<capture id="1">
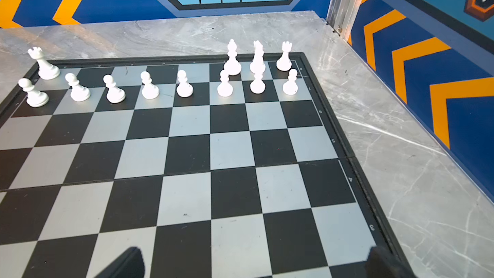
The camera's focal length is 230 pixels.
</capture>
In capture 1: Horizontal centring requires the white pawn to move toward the right.
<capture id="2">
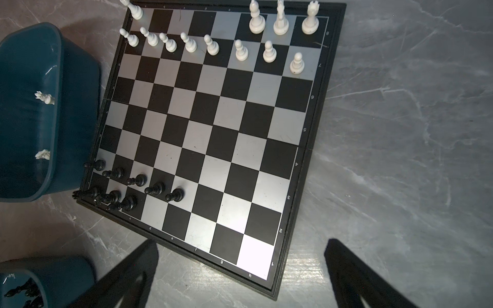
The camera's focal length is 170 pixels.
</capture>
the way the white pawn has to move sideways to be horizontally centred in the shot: right.
